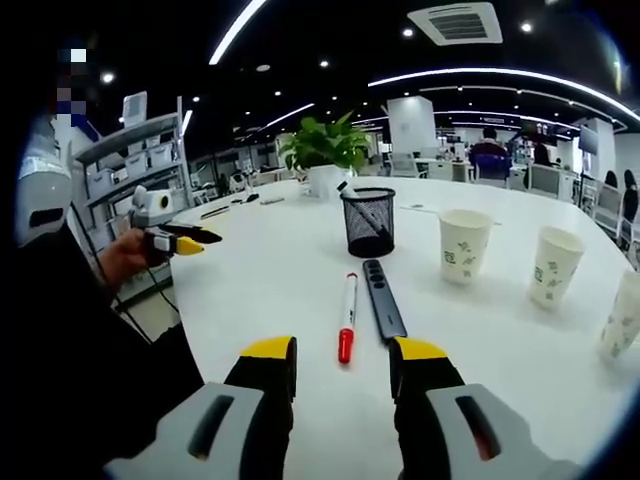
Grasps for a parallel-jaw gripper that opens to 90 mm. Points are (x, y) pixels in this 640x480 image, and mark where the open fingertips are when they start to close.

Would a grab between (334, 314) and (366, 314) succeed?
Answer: Yes

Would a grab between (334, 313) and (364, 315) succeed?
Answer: Yes

